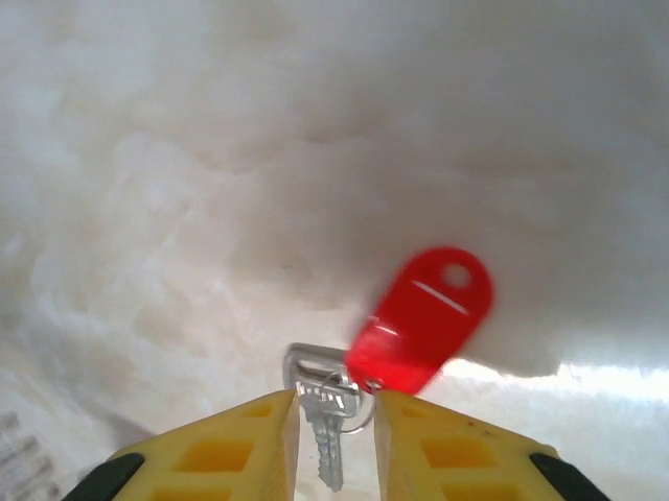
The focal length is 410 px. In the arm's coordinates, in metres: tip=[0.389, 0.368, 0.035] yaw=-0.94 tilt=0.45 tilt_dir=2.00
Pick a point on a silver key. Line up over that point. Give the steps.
Silver key: pixel (315, 370)
Where the gripper would land: (367, 364)
Error right in the picture ≈ -0.018 m
Error up in the picture ≈ -0.009 m
Picture right, in the arm's axes = (cos(yaw), sin(yaw)) = (cos(-0.94), sin(-0.94)) = (0.590, -0.808)
Picture up, in the arm's axes = (-sin(yaw), cos(yaw)) = (0.808, 0.590)
Move = error right * picture right + error up * picture up = -0.018 * (0.590, -0.808) + (-0.009) * (0.808, 0.590) = (-0.018, 0.009) m
Goal = tip + move = (0.389, 0.368) + (-0.018, 0.009) = (0.371, 0.377) m
Length of the move = sqrt((-0.018)^2 + 0.009^2) = 0.02012 m
Lined up before moving (within 0.02 m)? 0.02012 >= 0.02, so no
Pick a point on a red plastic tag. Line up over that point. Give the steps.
Red plastic tag: pixel (435, 303)
Where the gripper would land: (367, 364)
Error right in the picture ≈ 0.015 m
Error up in the picture ≈ 0.021 m
Picture right, in the arm's axes = (cos(yaw), sin(yaw)) = (cos(-0.94), sin(-0.94)) = (0.590, -0.808)
Picture up, in the arm's axes = (-sin(yaw), cos(yaw)) = (0.808, 0.590)
Move = error right * picture right + error up * picture up = 0.015 * (0.590, -0.808) + 0.021 * (0.808, 0.590) = (0.026, 0.000) m
Goal = tip + move = (0.389, 0.368) + (0.026, 0.000) = (0.415, 0.368) m
Length of the move = sqrt(0.026^2 + 0.000^2) = 0.026 m
Lined up before moving (within 0.02 m)? 0.026 >= 0.02, so no
